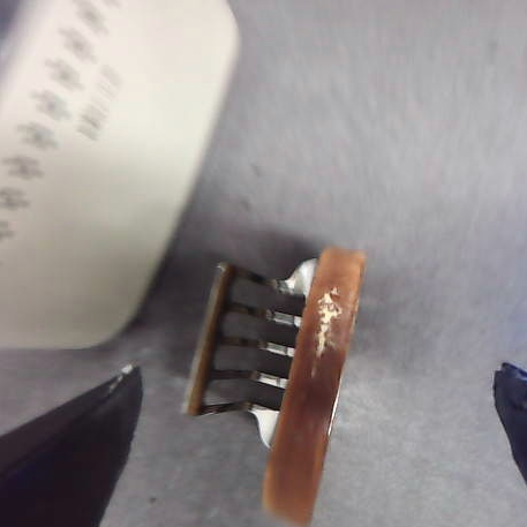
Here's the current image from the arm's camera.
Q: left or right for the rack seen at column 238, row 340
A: Going by the photo, left.
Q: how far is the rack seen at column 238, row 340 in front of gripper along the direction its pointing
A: Around 6.2 inches forward.
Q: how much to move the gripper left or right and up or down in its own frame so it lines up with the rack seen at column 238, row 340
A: It's 1.9 inches left and 2.7 inches down in the gripper's frame.
